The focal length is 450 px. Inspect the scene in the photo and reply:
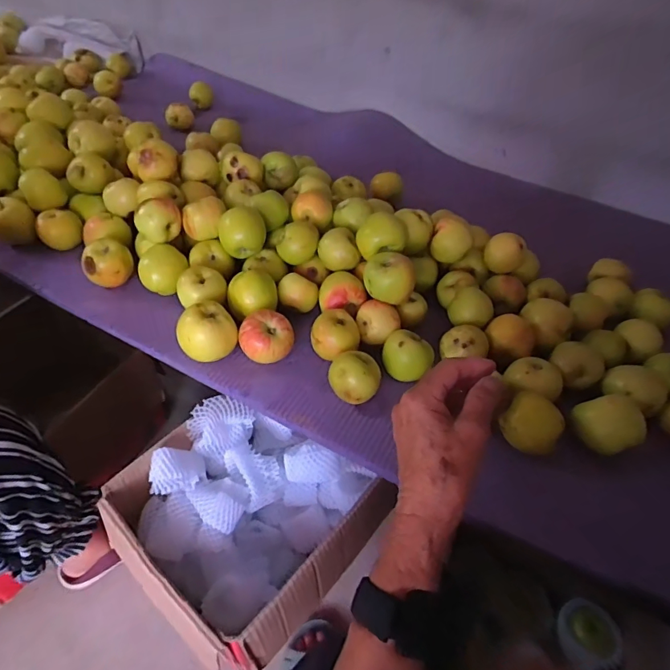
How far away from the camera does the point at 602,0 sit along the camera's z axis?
653 millimetres

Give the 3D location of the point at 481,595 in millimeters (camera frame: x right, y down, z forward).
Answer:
(209, 372, 650)

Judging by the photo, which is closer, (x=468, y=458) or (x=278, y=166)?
(x=468, y=458)

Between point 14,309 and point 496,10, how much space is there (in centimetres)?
109.8

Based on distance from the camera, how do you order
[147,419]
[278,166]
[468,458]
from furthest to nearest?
1. [147,419]
2. [278,166]
3. [468,458]

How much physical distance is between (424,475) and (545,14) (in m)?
0.83

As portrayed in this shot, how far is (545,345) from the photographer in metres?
0.59

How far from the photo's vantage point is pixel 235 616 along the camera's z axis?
1.987 ft

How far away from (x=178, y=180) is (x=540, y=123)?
63.5cm

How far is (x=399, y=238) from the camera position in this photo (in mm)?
614

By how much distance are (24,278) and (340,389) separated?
0.48 m

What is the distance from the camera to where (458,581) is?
0.66 meters

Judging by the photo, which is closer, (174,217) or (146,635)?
(174,217)

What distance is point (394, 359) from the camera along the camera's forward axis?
0.56m

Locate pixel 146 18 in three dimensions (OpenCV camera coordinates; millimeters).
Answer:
(-521, -877, 1259)

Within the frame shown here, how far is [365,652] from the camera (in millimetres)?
265

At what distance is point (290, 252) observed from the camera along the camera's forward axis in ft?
2.09

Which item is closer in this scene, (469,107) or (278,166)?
(278,166)

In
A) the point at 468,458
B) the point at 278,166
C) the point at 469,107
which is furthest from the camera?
the point at 469,107

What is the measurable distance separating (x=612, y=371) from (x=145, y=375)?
2.479 ft

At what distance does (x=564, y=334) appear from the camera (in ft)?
1.95

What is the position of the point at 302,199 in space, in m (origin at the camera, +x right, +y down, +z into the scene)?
(-0.049, -0.202, 0.679)

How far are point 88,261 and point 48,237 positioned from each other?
133mm
